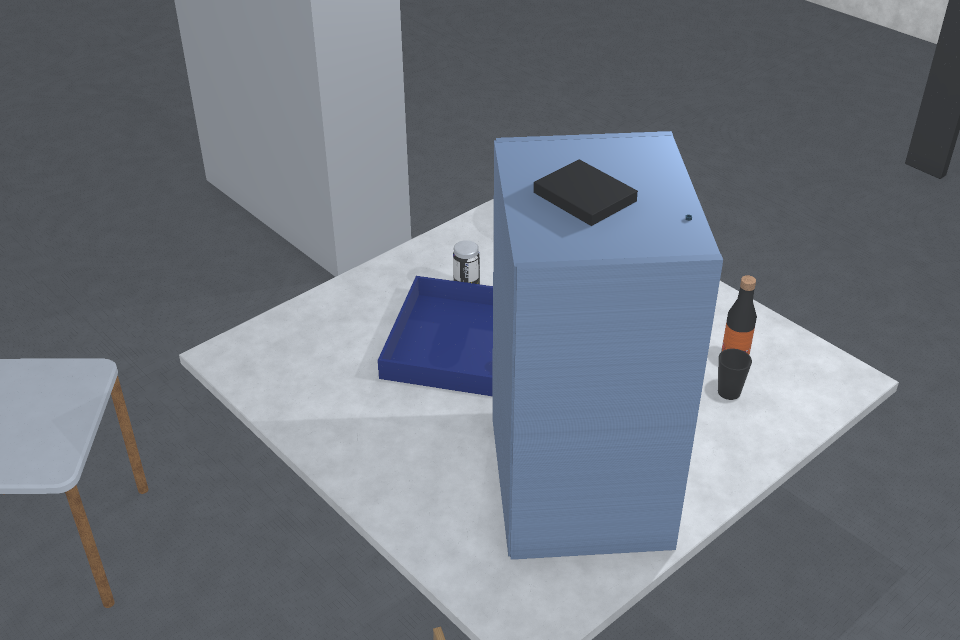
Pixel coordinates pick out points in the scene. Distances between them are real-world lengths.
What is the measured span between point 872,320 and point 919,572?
1.035m

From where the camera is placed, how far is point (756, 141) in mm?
4609

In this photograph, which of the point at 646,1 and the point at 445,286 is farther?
the point at 646,1

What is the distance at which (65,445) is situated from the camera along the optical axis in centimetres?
264.0

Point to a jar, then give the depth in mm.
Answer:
(466, 262), 2601 mm

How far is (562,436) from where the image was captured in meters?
1.882

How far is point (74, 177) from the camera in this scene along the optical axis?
4408 millimetres

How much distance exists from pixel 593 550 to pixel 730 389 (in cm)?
51.7

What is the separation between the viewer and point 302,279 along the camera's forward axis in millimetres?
3897

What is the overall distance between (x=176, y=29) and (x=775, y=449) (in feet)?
13.430

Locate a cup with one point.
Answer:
(732, 372)

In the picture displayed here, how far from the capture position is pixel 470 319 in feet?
8.546

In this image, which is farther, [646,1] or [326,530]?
[646,1]

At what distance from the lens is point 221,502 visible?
3113mm

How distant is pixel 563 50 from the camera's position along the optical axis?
5252 mm

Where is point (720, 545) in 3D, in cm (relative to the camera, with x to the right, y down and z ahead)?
(63.1, 59.1, 299.3)

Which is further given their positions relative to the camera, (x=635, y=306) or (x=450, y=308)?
(x=450, y=308)

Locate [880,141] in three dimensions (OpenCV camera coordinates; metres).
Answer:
(1.617, -0.721, 4.607)

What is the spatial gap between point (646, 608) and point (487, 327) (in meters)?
0.845
